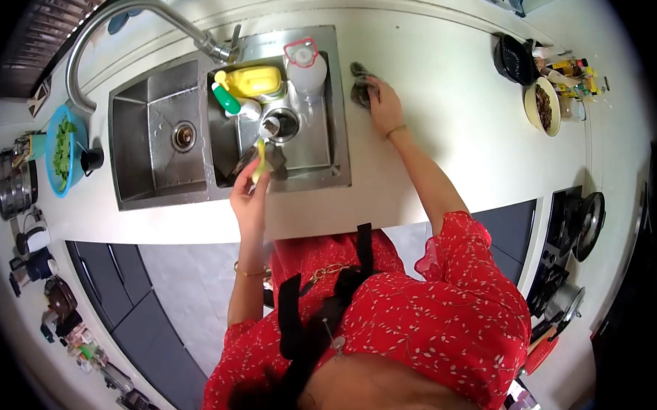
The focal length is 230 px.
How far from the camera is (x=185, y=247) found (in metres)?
1.303

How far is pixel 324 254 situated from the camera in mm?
535

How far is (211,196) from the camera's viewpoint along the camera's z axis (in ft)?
1.703

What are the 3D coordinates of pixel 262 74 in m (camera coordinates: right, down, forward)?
(-0.150, -0.297, 0.436)

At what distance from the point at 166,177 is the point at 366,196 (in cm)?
71.8

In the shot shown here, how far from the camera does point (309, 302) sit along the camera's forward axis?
0.910ft

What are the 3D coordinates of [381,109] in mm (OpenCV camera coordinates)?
(107, -188, 412)

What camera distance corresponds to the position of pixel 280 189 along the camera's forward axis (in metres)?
0.703

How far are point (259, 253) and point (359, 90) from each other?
15.52 inches

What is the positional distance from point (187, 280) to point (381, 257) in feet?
5.009

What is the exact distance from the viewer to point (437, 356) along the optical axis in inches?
5.47

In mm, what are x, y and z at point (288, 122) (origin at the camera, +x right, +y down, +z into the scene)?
(-122, -249, 649)

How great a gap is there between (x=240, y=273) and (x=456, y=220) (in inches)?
14.05

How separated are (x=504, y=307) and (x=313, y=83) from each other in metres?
0.540

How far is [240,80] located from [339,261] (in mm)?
488

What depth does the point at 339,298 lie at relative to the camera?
0.824 feet

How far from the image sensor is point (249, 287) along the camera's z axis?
363 millimetres

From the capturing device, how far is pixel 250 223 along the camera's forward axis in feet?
1.152
